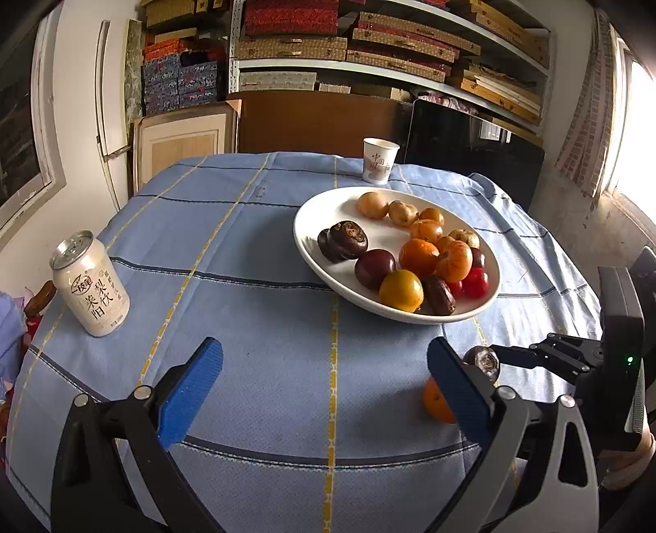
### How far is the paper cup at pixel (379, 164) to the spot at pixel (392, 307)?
roughly 351 mm

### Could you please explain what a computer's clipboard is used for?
It temporarily holds copied or cut content so that it can be pasted elsewhere.

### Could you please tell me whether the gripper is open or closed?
The gripper is open.

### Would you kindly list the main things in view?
Plate, assorted fruit and vegetables, can, cup, tablecloth, shelves, gripper

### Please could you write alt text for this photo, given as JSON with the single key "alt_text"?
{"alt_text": "A robot gripper reaches over a table with a blue cloth, holding a white plate of colourful produce, a can and a small cup, with shelves of boxes behind."}

